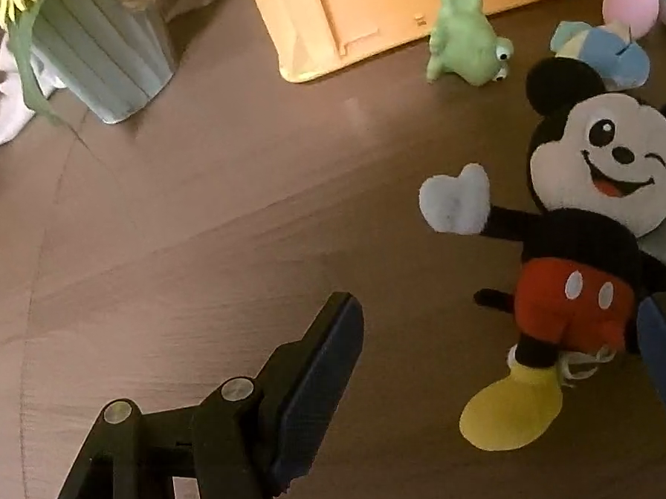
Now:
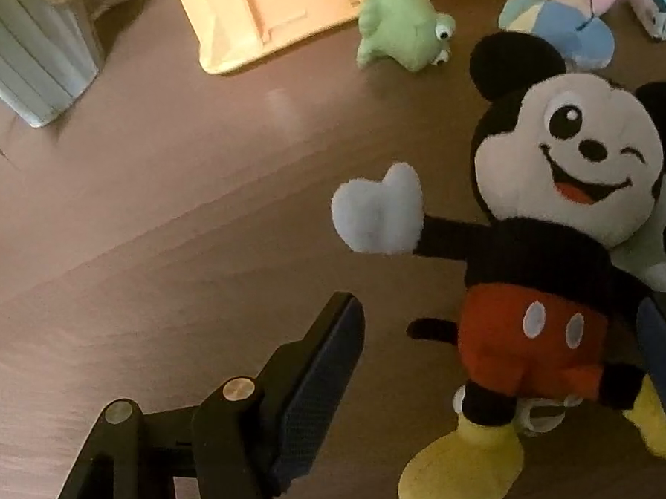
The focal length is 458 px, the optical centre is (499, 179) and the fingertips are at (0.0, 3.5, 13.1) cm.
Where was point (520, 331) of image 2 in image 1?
[562, 294]
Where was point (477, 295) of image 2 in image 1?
[530, 267]
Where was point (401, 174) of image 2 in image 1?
[473, 172]
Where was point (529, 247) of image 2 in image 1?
[572, 231]
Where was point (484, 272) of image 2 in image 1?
[536, 250]
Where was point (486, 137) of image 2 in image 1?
[539, 145]
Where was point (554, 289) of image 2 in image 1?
[590, 262]
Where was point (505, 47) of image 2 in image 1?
[555, 72]
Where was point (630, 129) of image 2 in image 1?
[654, 139]
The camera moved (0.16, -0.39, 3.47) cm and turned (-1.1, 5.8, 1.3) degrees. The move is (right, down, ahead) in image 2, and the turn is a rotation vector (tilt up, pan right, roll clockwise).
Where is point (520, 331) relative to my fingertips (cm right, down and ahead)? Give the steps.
Same point in image 1: (562, 294)
Lens distortion: small
With the camera's turn undone = (562, 294) rotated by (1.1, -5.8, -1.3) degrees = (518, 283)
Disparity in y = 283 - 331 = -48 px
Pixels from centre = 283 - 179 = 104 px
Depth = (focal length * move down - pixels from centre * move ahead) / disparity = (458 * (-0.39) - 104 * 3.47) / (-48) = (-178.62 - 360.88) / (-48) = -539.5 / (-48) = 11.2 cm
Right of the camera: about 0.5 cm
Down from the camera: about 3.9 cm
From the fingertips = (right, down, depth) - fingertips = (0.5, 3.9, 11.2) - (0.0, 3.5, 13.1) = (0.5, 0.4, -1.9) cm
Would closing now pinch that exact spot? yes
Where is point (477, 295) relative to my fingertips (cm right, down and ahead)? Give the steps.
Same point in image 1: (530, 267)
Lens distortion: small
With the camera's turn undone = (530, 267) rotated by (1.1, -5.8, -1.3) degrees = (485, 258)
Disparity in y = 258 - 295 = -37 px
Pixels from centre = 258 - 179 = 79 px
Depth = (focal length * move down - pixels from centre * move ahead) / disparity = (458 * (-0.39) - 79 * 3.47) / (-37) = (-178.62 - 274.13) / (-37) = -452.75 / (-37) = 12.2 cm
Right of the camera = (x - centre x) * depth / focal length = (477 - 499) * 12.2 / 458 = -0.6 cm
Down from the camera = (y - centre y) * depth / focal length = (295 - 179) * 12.2 / 458 = 3.1 cm
From the fingertips = (right, down, depth) - fingertips = (-0.6, 3.1, 12.2) - (0.0, 3.5, 13.1) = (-0.6, -0.4, -0.9) cm
Would closing now pinch that exact spot? yes
